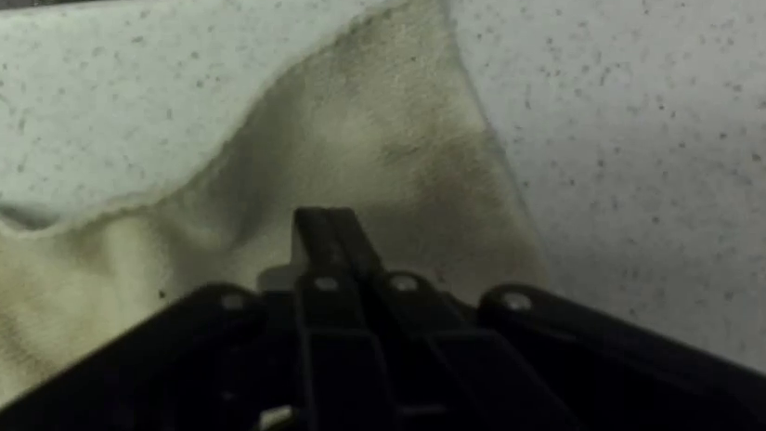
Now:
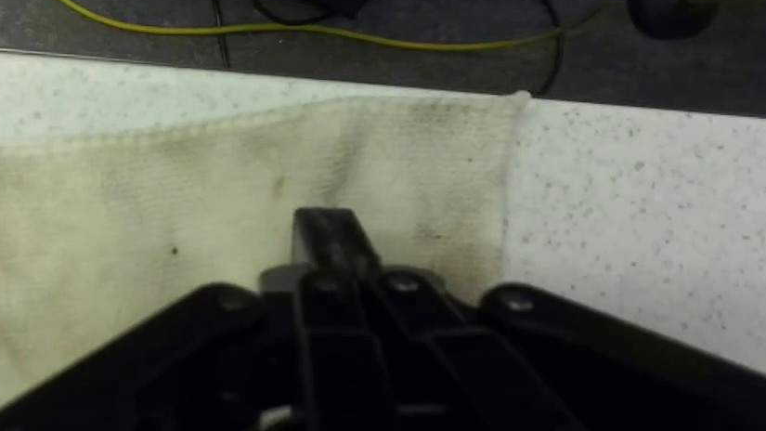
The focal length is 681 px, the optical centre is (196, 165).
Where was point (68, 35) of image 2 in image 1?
out of view
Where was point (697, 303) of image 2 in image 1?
out of view
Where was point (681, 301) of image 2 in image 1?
out of view
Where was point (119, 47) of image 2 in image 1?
out of view
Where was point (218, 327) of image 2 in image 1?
on the gripper
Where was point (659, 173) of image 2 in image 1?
out of view
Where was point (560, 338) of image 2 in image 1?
on the gripper
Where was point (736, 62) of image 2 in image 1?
out of view
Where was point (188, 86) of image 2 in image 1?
out of view
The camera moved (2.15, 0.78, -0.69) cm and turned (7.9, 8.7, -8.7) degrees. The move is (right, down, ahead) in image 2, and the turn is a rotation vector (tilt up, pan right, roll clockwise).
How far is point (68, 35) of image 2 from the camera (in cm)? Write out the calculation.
Match in image 1: out of view, so can't triangulate
Estimated depth: about 111.5 cm
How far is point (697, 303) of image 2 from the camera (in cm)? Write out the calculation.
Match in image 1: out of view, so can't triangulate
Estimated depth: about 21.9 cm
